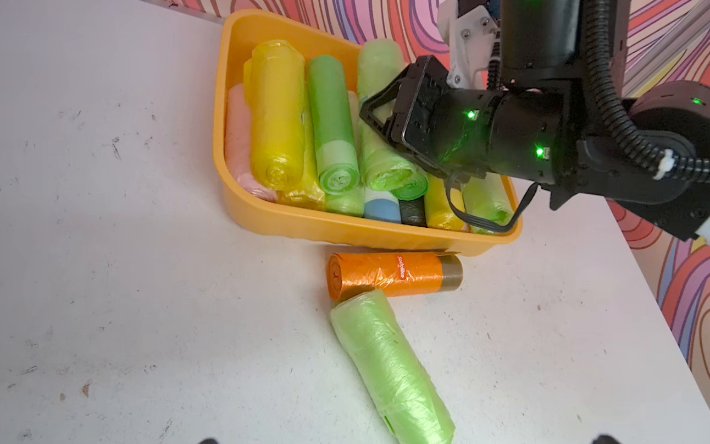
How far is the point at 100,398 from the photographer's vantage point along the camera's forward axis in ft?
0.90

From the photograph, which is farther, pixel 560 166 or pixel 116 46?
pixel 116 46

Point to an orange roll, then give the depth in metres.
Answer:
[387, 273], 0.363 metres

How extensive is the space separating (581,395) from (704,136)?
375 millimetres

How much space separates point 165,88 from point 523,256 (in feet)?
1.59

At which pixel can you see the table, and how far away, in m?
(43,214), 0.323 m

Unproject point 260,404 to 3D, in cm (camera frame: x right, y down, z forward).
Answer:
(-7.5, 14.0, 30.3)

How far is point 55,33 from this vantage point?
1.356 feet

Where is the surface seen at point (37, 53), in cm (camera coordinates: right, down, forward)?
(-28.9, -14.3, 39.4)

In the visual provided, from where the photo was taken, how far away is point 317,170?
1.186 ft

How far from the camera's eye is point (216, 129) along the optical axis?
335 mm

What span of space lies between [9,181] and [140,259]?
0.11 metres

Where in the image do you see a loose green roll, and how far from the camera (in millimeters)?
[392, 379], 305 millimeters

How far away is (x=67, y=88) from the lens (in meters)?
0.39

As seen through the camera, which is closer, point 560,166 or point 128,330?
point 560,166

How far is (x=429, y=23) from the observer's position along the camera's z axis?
59.8 centimetres

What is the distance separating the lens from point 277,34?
0.45 m

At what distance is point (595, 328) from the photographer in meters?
0.50

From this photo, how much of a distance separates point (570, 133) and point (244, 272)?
0.947 feet

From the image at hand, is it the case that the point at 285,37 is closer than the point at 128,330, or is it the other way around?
the point at 128,330
